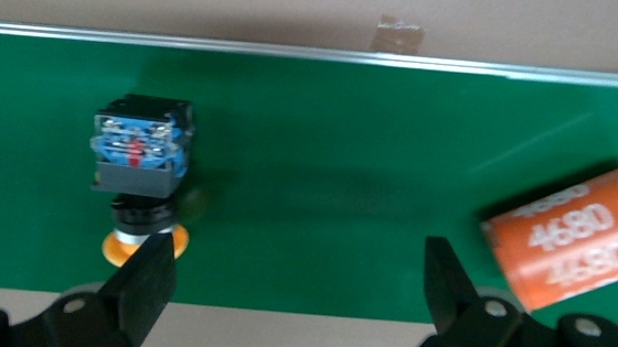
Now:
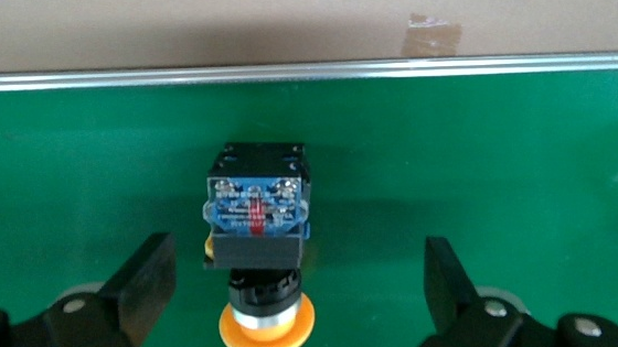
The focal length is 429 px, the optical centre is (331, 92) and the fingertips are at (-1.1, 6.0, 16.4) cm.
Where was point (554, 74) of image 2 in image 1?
[483, 76]
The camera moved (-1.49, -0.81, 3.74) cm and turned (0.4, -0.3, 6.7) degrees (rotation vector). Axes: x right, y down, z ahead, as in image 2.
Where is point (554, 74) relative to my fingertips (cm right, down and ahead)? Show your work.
In image 1: (483, 76)
Lens distortion: small
Corrected for the turn = (483, 76) rotated by (-0.4, 0.3, -6.7) degrees = (483, 61)
Disparity in x = 483 - 554 = -71 px
Pixels from centre = 483 - 331 = 152 px
Depth = (focal length * move right - pixels from centre * move ahead) / disparity = (429 * (-1.49) - 152 * 3.74) / (-71) = (-639.21 - 568.48) / (-71) = -1207.69 / (-71) = 17.0 cm
Right of the camera = (x - centre x) * depth / focal length = (554 - 331) * 17.0 / 429 = 8.8 cm
Down from the camera = (y - centre y) * depth / focal length = (74 - 92) * 17.0 / 429 = -0.7 cm
Offset = (right, down, depth) - fingertips = (8.8, -0.7, 17.0) - (-1.1, 6.0, 16.4) = (9.9, -6.7, 0.6) cm
Between the fingers? no
